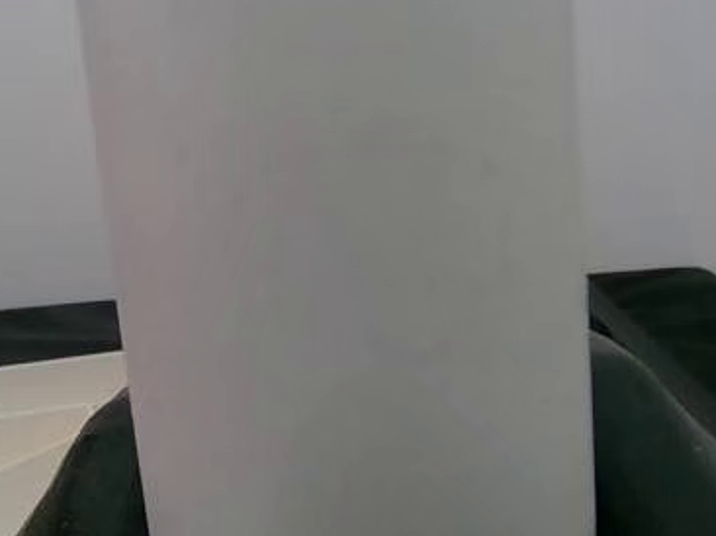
Prompt: Determine whether point (245, 317) is positioned at a distance of less than 5.4 inches from the camera. Write 1 for yes and 0 for no.
Response: 1

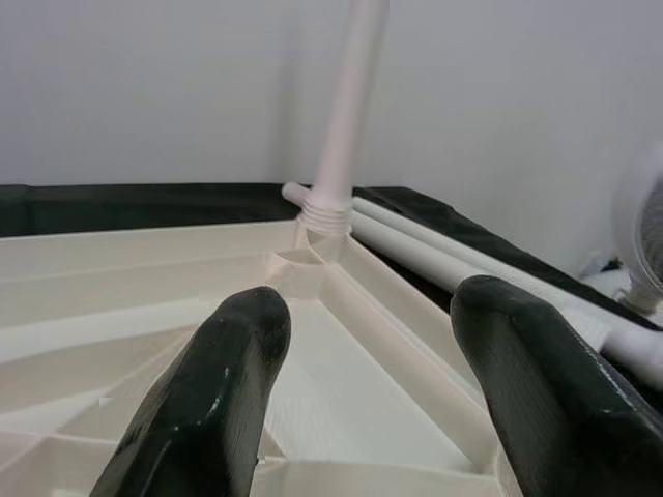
Prompt: Determine whether point (256, 333) is positioned at a distance of less than 7.5 inches from the camera. Write 1 for yes and 0 for no.
Response: 1

